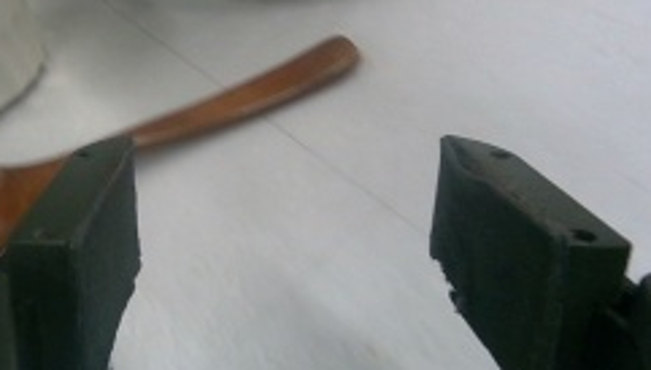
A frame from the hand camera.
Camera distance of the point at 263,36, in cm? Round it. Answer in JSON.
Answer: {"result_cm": 22}
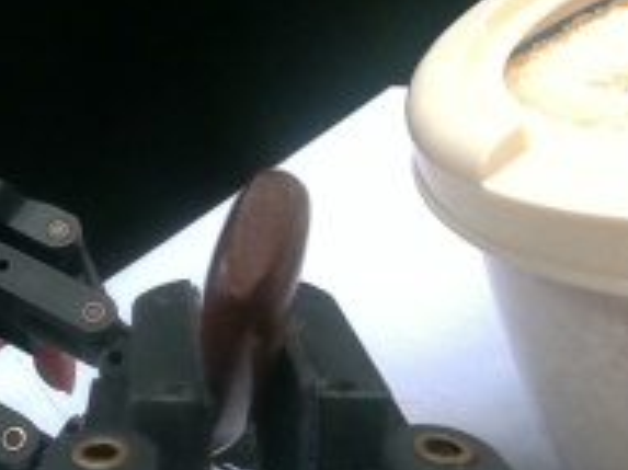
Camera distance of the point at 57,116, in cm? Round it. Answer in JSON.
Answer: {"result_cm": 116}
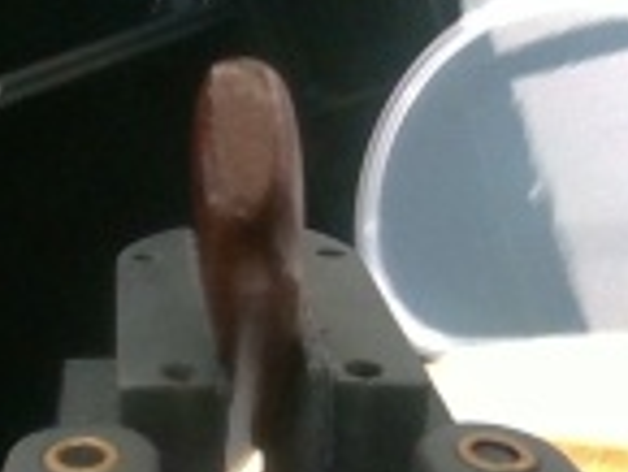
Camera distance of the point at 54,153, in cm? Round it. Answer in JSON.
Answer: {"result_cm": 140}
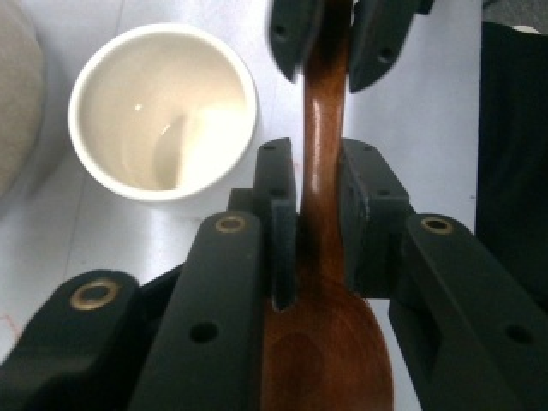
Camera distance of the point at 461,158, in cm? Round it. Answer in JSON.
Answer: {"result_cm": 19}
